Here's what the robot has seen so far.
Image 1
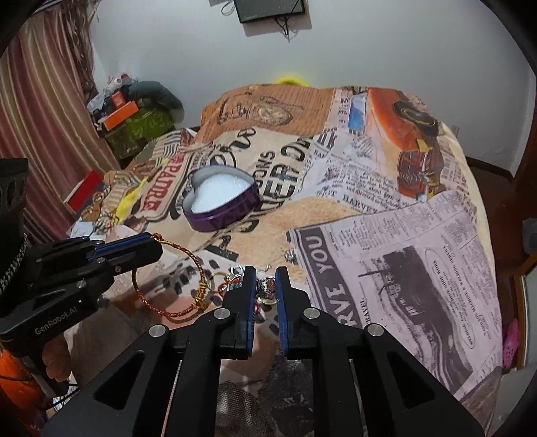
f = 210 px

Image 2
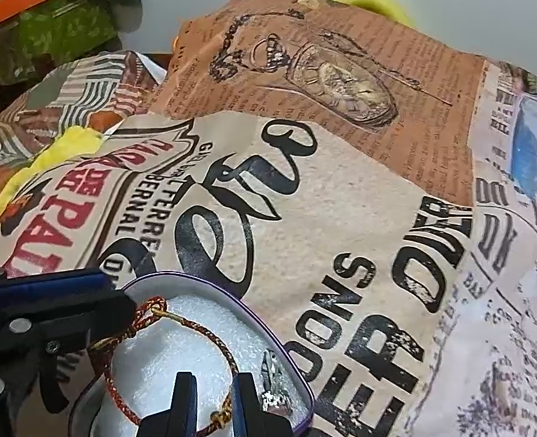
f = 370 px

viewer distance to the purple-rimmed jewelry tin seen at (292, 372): 142 millimetres
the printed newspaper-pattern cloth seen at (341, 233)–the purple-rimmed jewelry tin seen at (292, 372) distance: 99 millimetres
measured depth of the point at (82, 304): 111 millimetres
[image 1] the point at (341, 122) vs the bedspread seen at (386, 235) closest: the bedspread seen at (386, 235)
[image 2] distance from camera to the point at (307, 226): 219 millimetres
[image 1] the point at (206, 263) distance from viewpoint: 184 millimetres
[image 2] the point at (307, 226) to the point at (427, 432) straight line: 131 millimetres
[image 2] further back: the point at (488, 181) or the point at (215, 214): the point at (488, 181)
